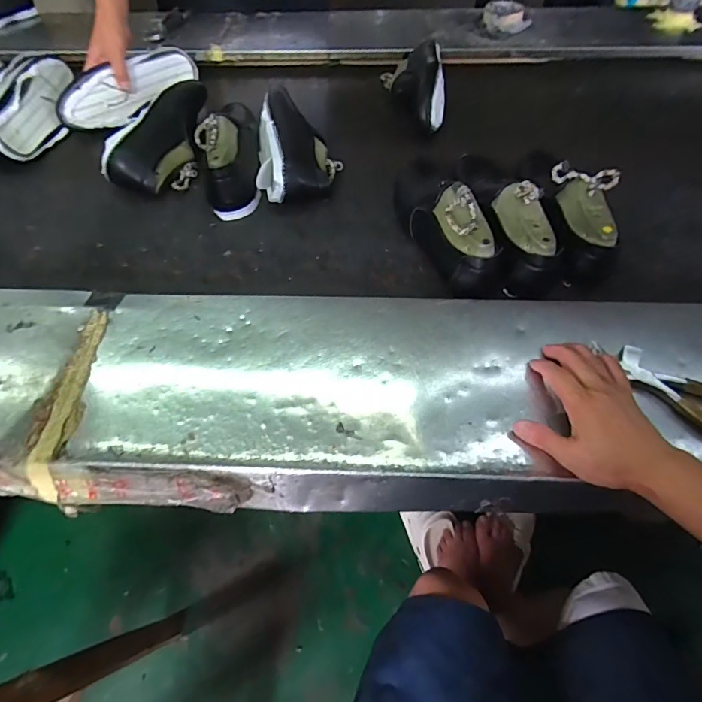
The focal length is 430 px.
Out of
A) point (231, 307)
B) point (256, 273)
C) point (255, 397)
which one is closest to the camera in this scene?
point (255, 397)

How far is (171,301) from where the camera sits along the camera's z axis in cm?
55.5

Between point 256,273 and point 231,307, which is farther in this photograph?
point 256,273

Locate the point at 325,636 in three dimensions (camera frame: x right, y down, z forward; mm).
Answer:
(-57, 625, 949)

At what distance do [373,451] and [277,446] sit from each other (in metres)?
0.100

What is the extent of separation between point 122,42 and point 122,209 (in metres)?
0.354

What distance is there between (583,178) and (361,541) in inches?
34.96

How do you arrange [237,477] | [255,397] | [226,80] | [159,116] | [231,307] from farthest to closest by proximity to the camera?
[226,80], [159,116], [231,307], [255,397], [237,477]

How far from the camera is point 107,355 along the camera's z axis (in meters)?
0.519

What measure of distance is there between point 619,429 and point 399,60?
859 mm

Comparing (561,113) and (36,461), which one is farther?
(561,113)

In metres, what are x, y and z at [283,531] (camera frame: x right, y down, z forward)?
(-0.166, 0.444, 1.071)

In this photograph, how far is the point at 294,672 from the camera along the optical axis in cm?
91.8

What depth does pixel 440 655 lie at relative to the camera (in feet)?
1.597

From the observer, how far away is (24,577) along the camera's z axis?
3.378 ft

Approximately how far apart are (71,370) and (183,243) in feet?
0.848

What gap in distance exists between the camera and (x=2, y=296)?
572 millimetres

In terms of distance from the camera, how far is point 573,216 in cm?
58.8

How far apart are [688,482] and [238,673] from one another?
0.950 m

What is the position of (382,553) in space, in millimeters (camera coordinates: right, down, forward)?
(77, 488, 1046)

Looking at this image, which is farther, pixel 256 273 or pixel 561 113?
pixel 561 113

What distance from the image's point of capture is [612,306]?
0.541 metres

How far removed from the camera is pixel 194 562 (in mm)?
1039
